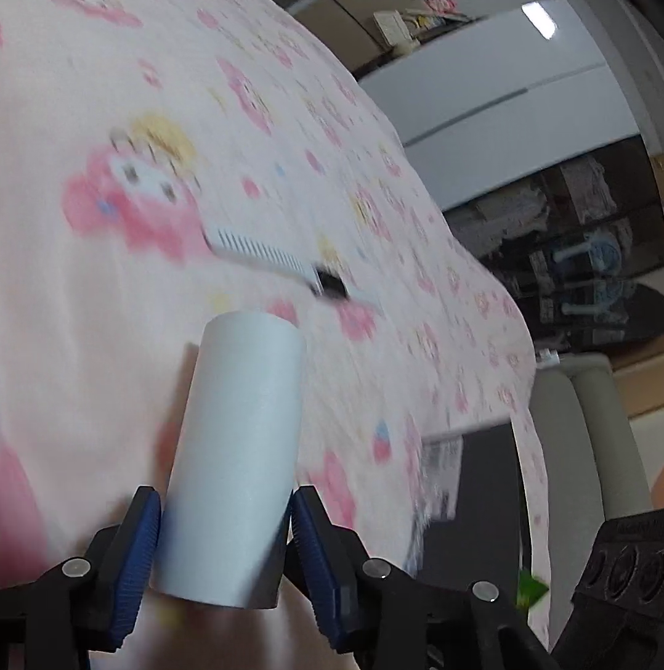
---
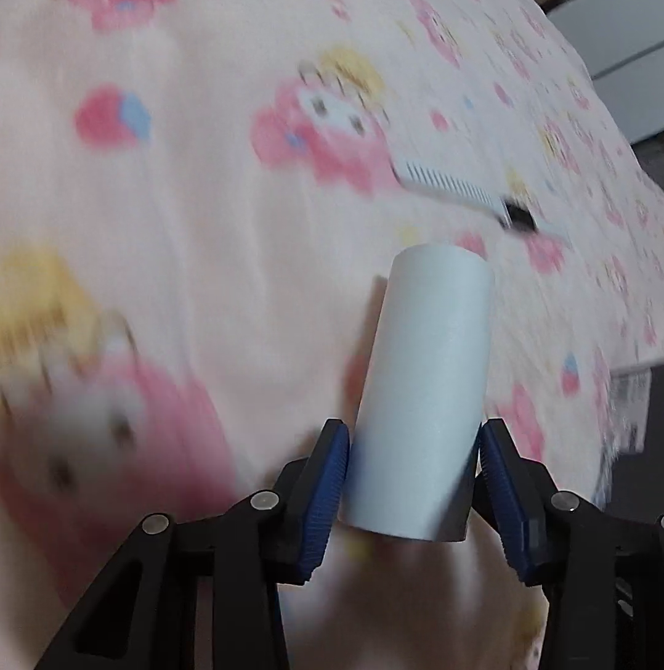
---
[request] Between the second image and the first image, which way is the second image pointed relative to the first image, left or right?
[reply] left
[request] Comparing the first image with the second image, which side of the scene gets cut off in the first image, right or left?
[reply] left
